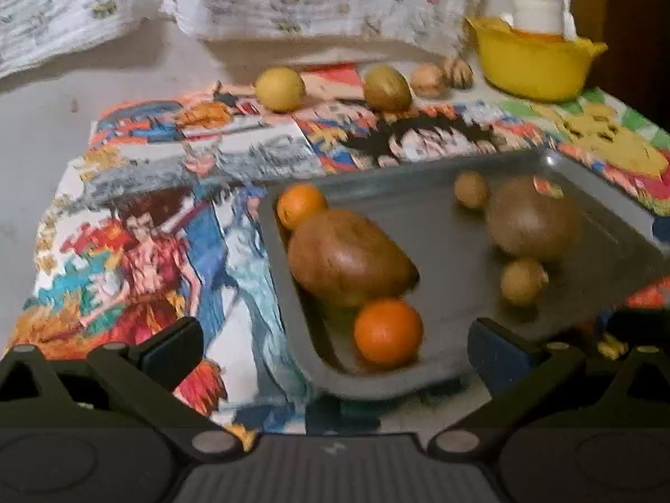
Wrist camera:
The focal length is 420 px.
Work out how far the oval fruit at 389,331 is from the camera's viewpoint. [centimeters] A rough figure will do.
19 cm
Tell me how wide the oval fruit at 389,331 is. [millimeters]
34 mm
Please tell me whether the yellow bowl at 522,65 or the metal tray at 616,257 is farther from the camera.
the yellow bowl
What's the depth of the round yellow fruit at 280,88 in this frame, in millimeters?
475 mm
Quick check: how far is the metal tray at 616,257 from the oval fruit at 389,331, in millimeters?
202 mm
